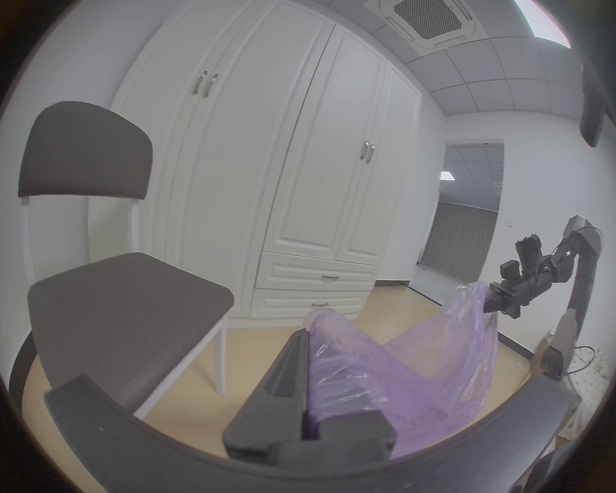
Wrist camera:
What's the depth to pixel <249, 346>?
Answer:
0.690 meters.
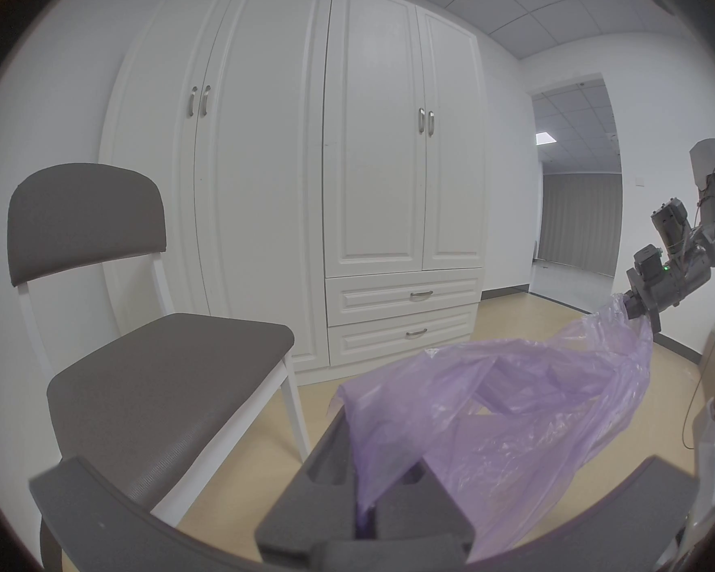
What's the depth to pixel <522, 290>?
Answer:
2.094 meters.
